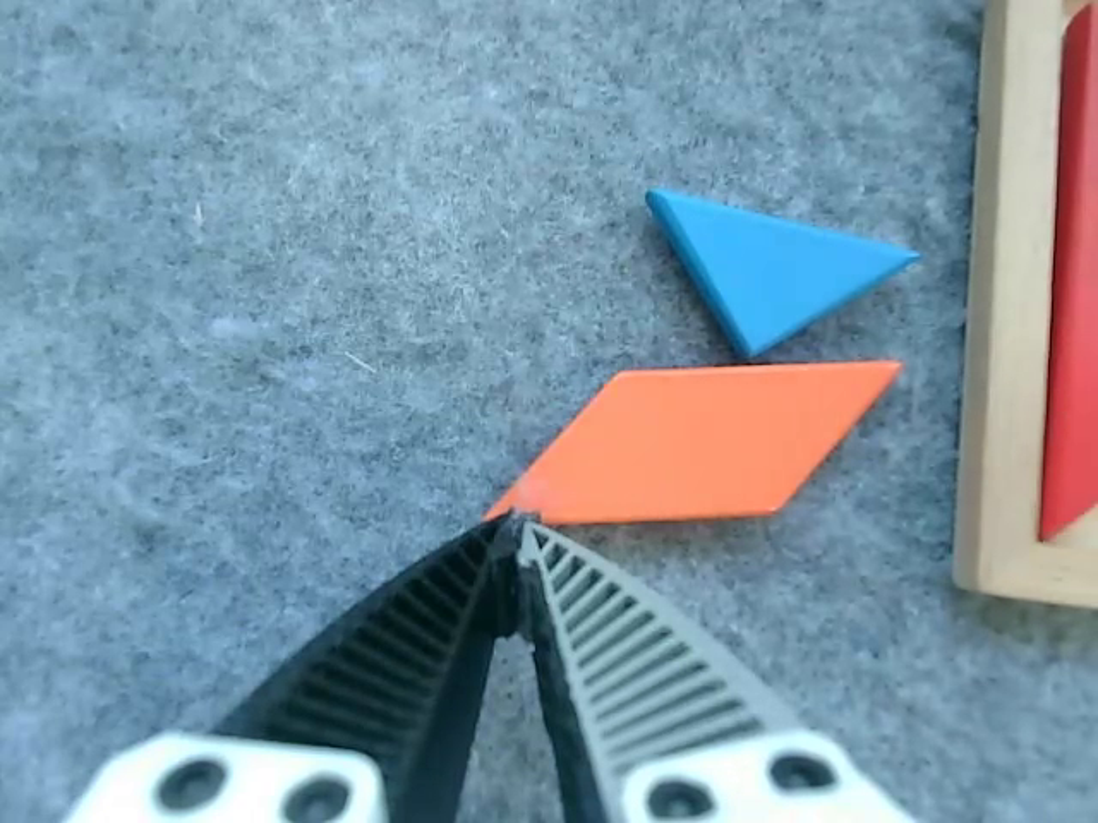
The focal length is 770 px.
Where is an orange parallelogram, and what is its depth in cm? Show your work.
Position in the image: (702, 443)
Edges: (690, 367), (697, 518)
Size in pixels = √((697 - 690)² + (518 - 367)²) = 151 px
Actual size ≈ 2.5 cm
Distance = focal length × actual size / size in pixels = 770 × 2.5 / 151 = 12.7 cm
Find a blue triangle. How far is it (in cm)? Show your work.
Position in the image: (772, 268)
Edges: (749, 357), (783, 219)
Size in pixels = √((783 - 749)² + (357 - 219)²) = 142 px
Actual size ≈ 2.4 cm
Distance = focal length × actual size / size in pixels = 770 × 2.4 / 142 = 13.0 cm
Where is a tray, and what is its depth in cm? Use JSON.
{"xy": [1004, 258], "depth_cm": 13.1}
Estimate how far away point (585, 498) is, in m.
0.126
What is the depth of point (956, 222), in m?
0.140
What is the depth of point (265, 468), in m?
0.136
